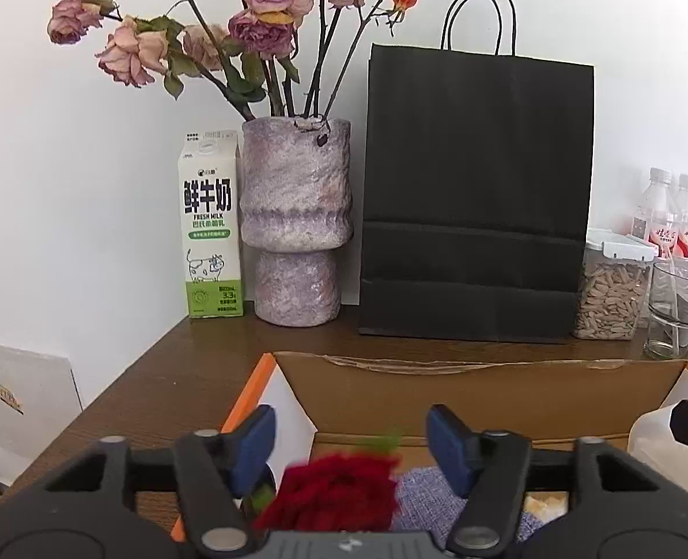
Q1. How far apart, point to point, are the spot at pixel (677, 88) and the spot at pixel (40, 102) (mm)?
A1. It's about 1048 mm.

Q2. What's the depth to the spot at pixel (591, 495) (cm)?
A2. Approximately 6.3 cm.

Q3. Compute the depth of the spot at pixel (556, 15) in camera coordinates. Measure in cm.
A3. I'd estimate 46.0 cm.

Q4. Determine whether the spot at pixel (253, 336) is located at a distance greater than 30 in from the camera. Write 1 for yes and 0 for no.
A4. 0

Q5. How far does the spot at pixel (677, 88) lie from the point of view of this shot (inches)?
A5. The camera is 17.9 in from the spot at pixel (677, 88).

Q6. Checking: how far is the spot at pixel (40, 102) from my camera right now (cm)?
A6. About 58.1 cm from the camera.

